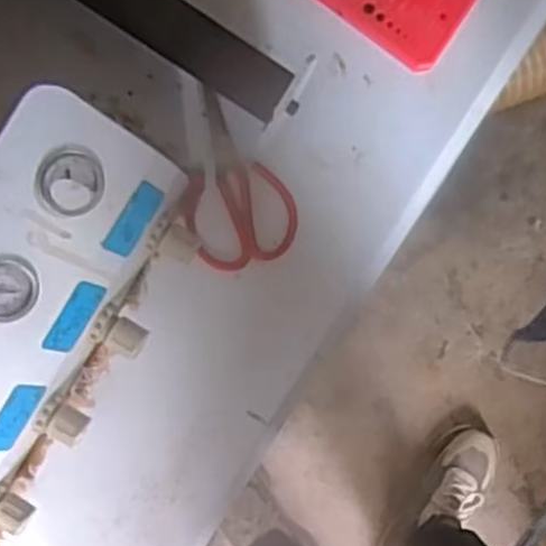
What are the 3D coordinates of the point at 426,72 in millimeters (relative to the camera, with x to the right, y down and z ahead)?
(137, -176, 696)

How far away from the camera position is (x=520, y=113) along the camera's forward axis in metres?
1.24

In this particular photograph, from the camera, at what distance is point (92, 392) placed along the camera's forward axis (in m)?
0.70

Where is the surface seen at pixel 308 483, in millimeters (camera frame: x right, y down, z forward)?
(61, 354, 1276)

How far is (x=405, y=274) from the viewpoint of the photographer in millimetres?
1270

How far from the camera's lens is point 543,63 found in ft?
3.81

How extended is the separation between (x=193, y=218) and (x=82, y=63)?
0.526 ft

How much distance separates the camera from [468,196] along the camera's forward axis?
125.6 centimetres

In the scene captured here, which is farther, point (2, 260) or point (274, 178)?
point (274, 178)

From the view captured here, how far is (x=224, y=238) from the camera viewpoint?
0.71 meters

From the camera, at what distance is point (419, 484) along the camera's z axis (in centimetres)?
125.3

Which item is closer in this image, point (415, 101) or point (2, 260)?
point (2, 260)

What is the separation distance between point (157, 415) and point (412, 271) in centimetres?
66.6

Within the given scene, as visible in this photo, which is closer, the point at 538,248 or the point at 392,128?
the point at 392,128

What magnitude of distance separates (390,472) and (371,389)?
0.14 m

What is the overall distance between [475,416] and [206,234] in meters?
0.72

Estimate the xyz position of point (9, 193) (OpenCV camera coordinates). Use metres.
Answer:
(-0.175, -0.052, 0.547)

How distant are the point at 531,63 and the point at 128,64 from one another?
2.285ft

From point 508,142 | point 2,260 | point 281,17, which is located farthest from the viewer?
point 508,142

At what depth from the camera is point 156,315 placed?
0.70 metres

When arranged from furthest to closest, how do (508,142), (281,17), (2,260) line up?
(508,142) → (281,17) → (2,260)

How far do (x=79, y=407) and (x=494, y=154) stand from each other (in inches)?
32.59

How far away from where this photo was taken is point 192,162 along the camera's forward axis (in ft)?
2.33
